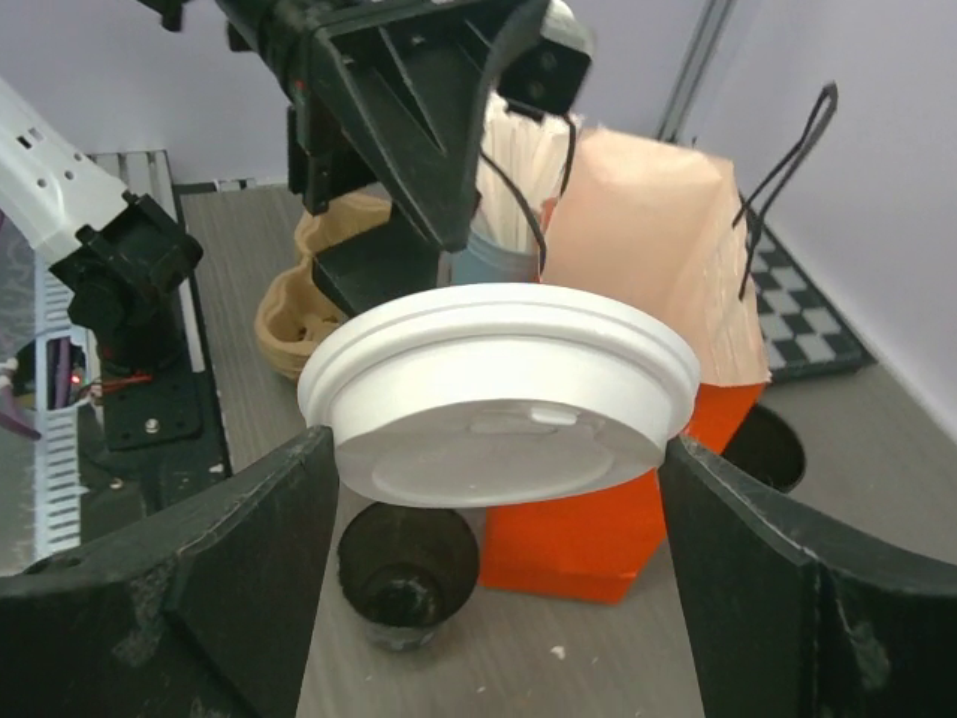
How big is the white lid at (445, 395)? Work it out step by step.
Real size ≈ 8.3 cm
Edges: (298, 395), (694, 395)
Size in pixels = 694 − 298 = 396 px
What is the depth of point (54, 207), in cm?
42.3
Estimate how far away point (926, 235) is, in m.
0.71
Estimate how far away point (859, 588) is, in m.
0.07
